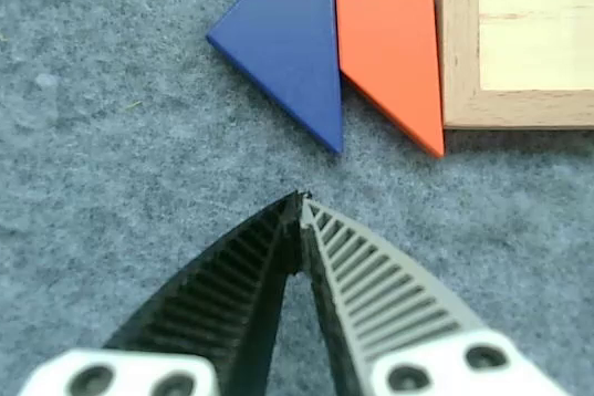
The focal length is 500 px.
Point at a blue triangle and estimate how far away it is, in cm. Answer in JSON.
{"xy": [278, 32], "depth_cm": 12.7}
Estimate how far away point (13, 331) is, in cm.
13.2
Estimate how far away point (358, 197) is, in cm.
13.2
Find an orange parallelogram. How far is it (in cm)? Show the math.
Location: (388, 58)
Edges: (337, 28), (434, 21)
Span in the image = sqrt((434 - 337)**2 + (28 - 21)**2) = 97 px
Physical span ~ 2.5 cm
Depth = focal length * physical span / span in the image = 500 * 2.5 / 97 = 12.9 cm
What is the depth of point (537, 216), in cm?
13.1
